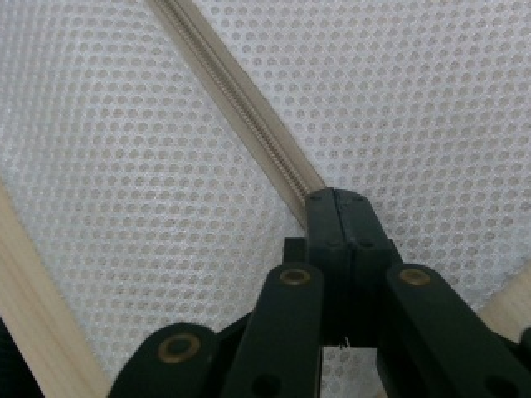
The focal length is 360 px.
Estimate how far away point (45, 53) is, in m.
0.132
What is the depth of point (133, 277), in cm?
11.8
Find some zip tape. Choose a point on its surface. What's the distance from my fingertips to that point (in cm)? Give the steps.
Where the fingertips would meet: at (331, 219), depth: about 11.2 cm
Zip tape: at (238, 92), depth: about 12.1 cm
Ahead = object depth - fingertip depth = 12.1 - 11.2 = 0.9 cm
Right of the fingertips: about -3.1 cm
Down from the fingertips: about -4.3 cm
Total distance = sqrt(ahead^2 + right^2 + down^2) = sqrt(0.9^2 + (-3.1)^2 + (-4.3)^2) = 5.4 cm
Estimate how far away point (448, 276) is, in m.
0.102
